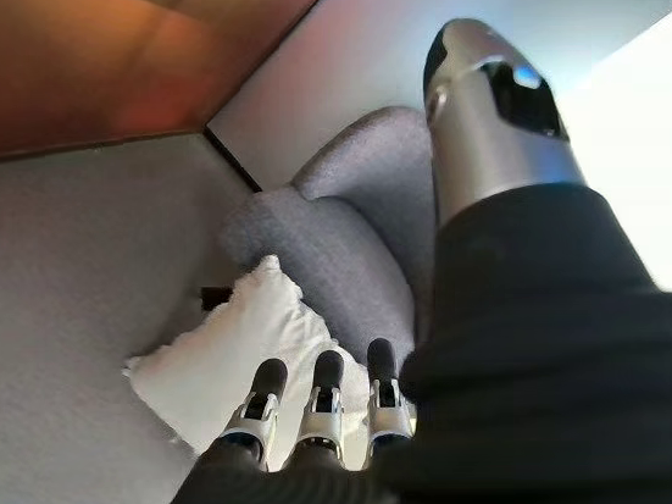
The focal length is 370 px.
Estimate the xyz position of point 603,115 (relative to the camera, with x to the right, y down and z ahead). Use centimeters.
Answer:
(94.0, -47.9, 130.5)

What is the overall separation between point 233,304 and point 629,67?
1.454 meters

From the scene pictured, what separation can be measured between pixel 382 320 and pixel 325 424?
0.777 meters

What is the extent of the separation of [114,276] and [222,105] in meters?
0.860

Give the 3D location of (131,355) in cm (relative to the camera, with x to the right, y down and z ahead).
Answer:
(-40.6, 20.8, 76.1)

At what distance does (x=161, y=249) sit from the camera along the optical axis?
98.2 centimetres

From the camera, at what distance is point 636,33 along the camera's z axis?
3.682 feet

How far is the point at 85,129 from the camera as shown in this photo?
973 millimetres

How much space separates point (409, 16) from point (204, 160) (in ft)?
2.737

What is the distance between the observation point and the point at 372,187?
1163mm

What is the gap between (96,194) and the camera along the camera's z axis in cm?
94.6

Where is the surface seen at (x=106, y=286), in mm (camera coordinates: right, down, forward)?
(-480, 74, 815)

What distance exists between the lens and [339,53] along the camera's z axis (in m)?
1.323

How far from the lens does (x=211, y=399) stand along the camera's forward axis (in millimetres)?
672

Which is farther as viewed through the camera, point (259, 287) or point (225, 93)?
point (225, 93)

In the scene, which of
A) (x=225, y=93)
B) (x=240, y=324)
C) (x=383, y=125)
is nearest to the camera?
(x=240, y=324)

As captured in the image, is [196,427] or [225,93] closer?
[196,427]

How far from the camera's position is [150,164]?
1158 millimetres

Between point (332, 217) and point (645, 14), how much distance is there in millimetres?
1119

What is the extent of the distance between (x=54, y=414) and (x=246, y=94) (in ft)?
3.849

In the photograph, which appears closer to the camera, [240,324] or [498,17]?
[240,324]

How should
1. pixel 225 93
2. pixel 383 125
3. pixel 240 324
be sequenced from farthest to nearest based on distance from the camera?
1. pixel 225 93
2. pixel 383 125
3. pixel 240 324

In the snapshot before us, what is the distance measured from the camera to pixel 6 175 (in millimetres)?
801
